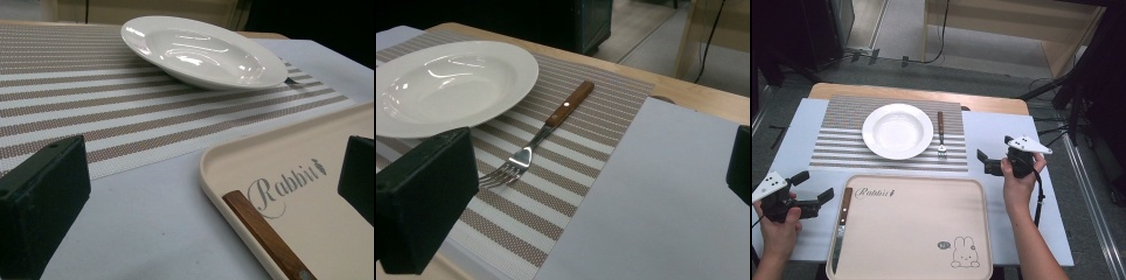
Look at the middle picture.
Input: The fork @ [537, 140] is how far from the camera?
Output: 276 millimeters
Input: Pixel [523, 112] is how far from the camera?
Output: 317 millimeters
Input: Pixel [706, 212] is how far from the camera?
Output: 203 millimeters
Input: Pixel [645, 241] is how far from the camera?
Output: 191 millimeters
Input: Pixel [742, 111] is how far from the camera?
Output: 321 millimeters
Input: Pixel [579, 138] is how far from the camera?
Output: 278 millimeters
